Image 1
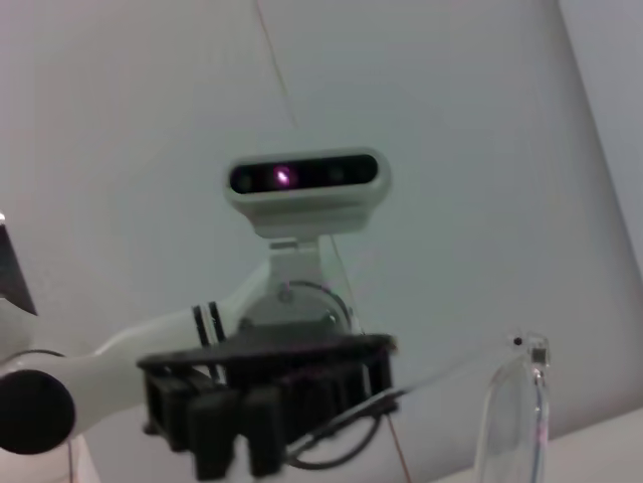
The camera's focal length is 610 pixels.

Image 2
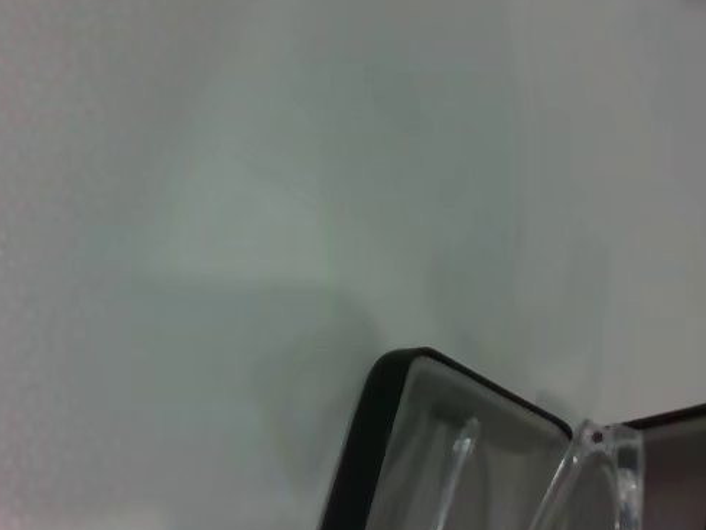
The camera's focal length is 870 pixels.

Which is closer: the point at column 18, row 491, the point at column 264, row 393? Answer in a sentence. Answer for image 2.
It looks like the point at column 18, row 491 is nearer.
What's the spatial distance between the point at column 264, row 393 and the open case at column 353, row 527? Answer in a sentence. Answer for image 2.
I'd say 35 mm.
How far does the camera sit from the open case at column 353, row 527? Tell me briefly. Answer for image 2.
189 mm or so.
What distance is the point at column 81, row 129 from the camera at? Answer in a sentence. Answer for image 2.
The point at column 81, row 129 sits about 167 mm away.
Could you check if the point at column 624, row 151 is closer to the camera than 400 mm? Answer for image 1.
No
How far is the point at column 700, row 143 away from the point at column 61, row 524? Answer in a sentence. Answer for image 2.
That's roughly 243 mm.
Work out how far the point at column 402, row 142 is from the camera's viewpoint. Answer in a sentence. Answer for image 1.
It's 762 mm away.
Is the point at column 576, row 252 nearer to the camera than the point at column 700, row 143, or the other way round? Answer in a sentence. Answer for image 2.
It looks like the point at column 576, row 252 is nearer.
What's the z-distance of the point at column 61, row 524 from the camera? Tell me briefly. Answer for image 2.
Maybe 157 mm.
